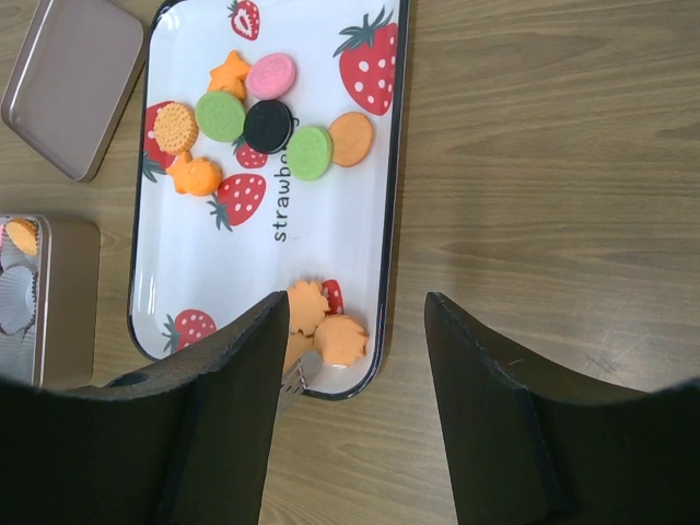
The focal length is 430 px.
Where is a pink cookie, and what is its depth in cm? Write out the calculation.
Location: (270, 79)
Endpoints: (249, 90), (293, 63)
Apparent size = √((293 − 249)² + (90 − 63)²) = 52 px
True size ≈ 4.4 cm
Distance = focal length × true size ÷ apparent size = 430 × 4.4 ÷ 52 = 36.4 cm
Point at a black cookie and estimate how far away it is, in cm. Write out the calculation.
Location: (268, 126)
Endpoints: (256, 149), (280, 102)
Apparent size = √((280 − 256)² + (149 − 102)²) = 53 px
True size ≈ 4.5 cm
Distance = focal length × true size ÷ apparent size = 430 × 4.5 ÷ 53 = 36.5 cm
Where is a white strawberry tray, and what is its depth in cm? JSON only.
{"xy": [210, 256], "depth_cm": 39.4}
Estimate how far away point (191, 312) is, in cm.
40.2
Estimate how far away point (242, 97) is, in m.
0.373
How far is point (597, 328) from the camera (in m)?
0.276
